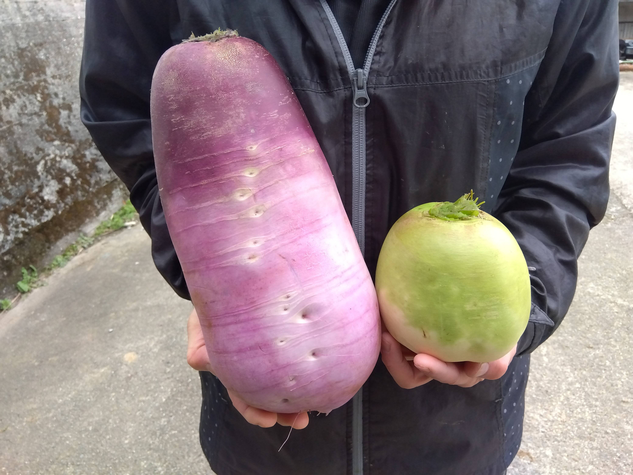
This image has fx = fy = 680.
The trimmed root top at (457, 209) and the green radish at (453, 282) are 5.7 centimeters apart.
Along the camera's viewing axis, the trimmed root top at (457, 209) is 52.0 centimeters out.
The estimated depth of the green radish at (453, 282) from the camera is 50.5 centimeters.
Seen from the camera, the spot at pixel (494, 247) lies at a depth of 50.4 centimeters.
